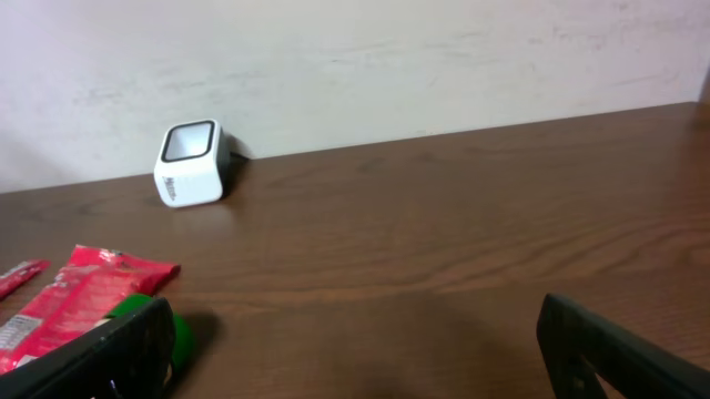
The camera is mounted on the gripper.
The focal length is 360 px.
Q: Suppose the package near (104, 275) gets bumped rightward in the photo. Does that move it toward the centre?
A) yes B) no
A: A
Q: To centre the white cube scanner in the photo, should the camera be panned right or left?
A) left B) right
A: A
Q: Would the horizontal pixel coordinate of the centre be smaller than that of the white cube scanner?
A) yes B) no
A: B
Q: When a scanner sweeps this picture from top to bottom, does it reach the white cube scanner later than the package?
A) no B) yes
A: A
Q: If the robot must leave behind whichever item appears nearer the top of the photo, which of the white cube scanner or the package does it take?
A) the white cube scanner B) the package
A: B
